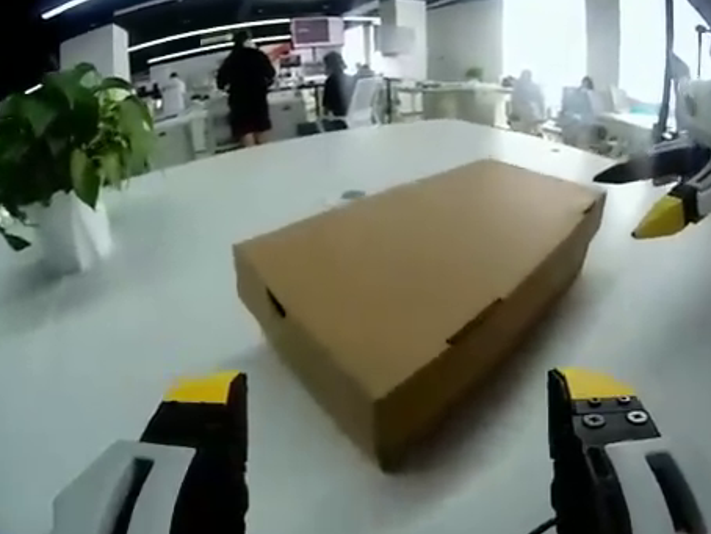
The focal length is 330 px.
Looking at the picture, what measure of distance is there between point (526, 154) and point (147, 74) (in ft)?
22.552

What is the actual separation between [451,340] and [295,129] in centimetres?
303.5

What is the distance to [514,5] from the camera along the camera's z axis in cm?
365.4

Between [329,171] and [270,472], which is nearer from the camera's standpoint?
[270,472]

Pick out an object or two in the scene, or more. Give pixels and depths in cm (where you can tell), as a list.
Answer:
- white counter (28, 373)
- brown shoe box (420, 271): 18.0 cm
- potted plant (52, 162)

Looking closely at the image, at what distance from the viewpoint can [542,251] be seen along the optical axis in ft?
0.603

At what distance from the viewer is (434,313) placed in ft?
0.498

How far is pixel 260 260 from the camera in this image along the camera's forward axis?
203 mm

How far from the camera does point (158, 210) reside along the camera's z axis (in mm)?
559

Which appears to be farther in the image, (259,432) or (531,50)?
(531,50)

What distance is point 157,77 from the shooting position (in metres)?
4.523

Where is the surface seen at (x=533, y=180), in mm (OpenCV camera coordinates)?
(172, -82, 280)

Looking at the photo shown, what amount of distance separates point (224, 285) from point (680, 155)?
47.7 cm

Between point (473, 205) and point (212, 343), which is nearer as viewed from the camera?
point (473, 205)

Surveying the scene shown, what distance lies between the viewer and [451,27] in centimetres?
476.1

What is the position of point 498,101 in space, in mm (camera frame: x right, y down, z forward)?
(1905, -2233, 3752)

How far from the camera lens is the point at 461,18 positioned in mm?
4522

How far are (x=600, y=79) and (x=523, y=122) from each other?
1.534 m
